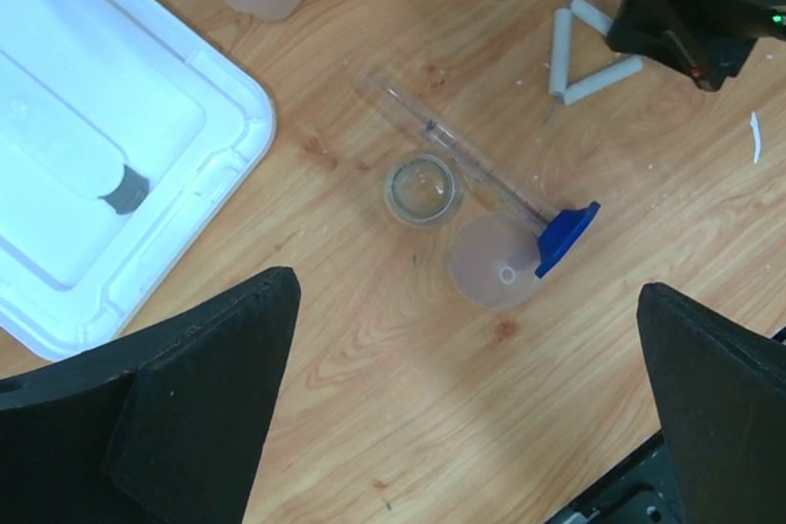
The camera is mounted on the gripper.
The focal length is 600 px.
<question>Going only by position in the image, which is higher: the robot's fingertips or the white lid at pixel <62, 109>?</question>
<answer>The white lid at pixel <62, 109>.</answer>
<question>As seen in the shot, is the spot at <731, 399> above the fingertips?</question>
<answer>No.</answer>
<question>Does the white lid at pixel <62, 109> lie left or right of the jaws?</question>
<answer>Left.</answer>
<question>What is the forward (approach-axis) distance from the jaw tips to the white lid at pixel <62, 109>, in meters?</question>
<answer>0.210 meters.</answer>
